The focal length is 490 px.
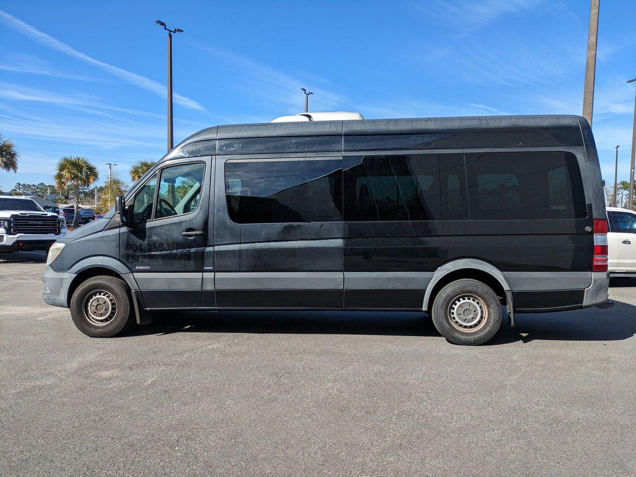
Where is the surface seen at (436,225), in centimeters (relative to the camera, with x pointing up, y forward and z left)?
(16, 577, -140)

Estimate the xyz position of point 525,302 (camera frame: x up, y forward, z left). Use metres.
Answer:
(-0.76, 5.77, -2.45)

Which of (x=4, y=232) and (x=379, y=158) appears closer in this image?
(x=379, y=158)

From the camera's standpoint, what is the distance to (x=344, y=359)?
523 centimetres

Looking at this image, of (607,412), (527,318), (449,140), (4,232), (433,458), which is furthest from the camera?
(4,232)

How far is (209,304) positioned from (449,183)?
3292 mm

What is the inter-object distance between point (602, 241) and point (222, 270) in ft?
14.8

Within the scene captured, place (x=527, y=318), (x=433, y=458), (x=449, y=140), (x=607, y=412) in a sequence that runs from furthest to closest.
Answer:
(x=527, y=318) → (x=449, y=140) → (x=607, y=412) → (x=433, y=458)

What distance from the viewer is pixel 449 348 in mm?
5738

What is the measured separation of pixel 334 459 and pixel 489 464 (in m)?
0.96

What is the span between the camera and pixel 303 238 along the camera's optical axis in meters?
5.95

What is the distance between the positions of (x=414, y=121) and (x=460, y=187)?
98 cm

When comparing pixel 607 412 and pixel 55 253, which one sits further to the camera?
pixel 55 253

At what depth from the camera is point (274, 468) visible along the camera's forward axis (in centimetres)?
299

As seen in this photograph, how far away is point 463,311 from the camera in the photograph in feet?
19.1

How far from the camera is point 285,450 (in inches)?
127

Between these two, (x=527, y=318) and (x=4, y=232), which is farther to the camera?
(x=4, y=232)

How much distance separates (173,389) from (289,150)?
3.08 metres

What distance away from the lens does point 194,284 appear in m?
6.08

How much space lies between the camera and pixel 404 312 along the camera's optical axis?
7.77 metres

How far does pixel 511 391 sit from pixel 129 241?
15.3 ft

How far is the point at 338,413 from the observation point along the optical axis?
3789 millimetres

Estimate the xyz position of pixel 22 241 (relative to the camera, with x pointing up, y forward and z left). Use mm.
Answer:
(-105, 15203, 9190)
